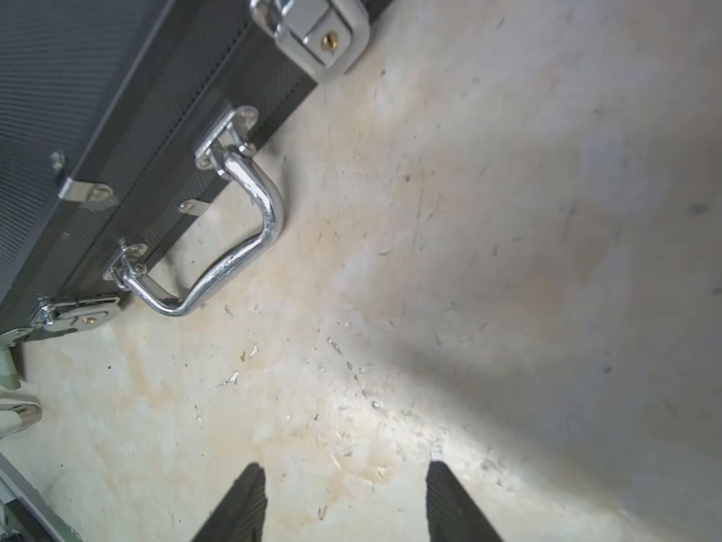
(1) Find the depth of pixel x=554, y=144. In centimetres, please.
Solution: around 10.1cm
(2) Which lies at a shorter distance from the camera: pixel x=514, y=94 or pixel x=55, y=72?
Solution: pixel x=514, y=94
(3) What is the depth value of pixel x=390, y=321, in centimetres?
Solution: around 12.9cm
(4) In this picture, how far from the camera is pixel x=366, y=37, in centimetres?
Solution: around 11.3cm
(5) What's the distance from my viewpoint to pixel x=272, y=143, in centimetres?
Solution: around 14.8cm
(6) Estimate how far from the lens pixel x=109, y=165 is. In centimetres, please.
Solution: around 11.7cm
